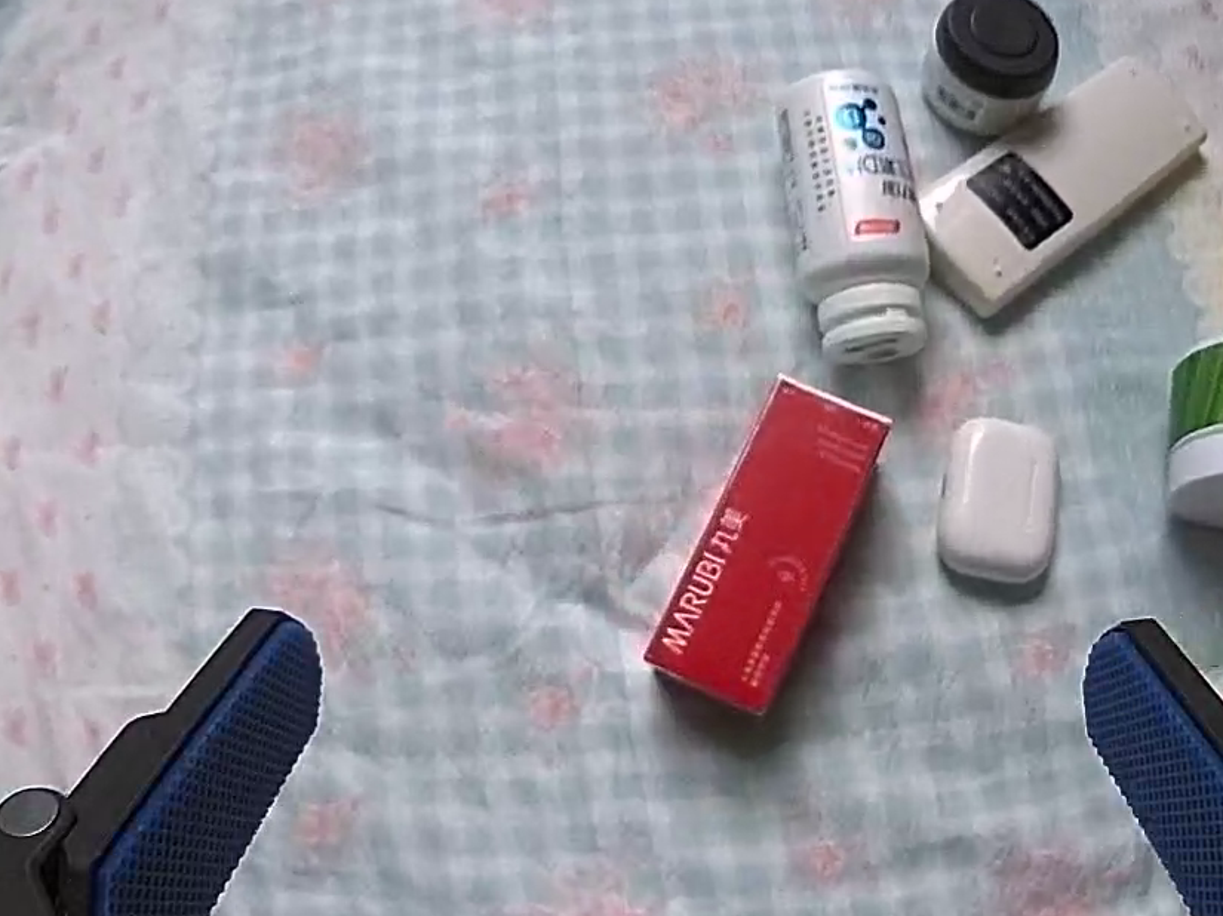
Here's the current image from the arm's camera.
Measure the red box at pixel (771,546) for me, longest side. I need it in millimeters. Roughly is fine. 103
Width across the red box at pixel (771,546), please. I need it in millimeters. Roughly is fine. 43
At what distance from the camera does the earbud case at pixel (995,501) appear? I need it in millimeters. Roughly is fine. 308
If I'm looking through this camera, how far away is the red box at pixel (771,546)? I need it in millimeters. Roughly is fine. 281
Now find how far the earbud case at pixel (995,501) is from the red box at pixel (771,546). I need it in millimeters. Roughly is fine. 86
